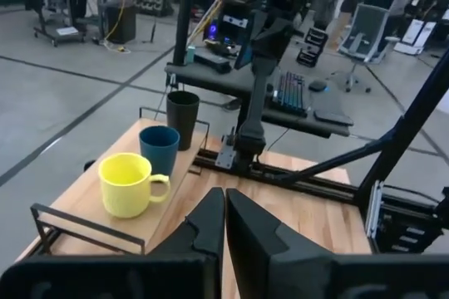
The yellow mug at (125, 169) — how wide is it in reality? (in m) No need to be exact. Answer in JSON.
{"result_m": 0.11}
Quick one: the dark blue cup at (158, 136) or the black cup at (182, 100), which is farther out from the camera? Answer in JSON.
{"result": "black cup"}
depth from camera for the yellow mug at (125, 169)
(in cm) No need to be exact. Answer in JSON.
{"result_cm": 49}
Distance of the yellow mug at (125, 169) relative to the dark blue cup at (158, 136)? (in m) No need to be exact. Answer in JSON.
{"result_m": 0.11}
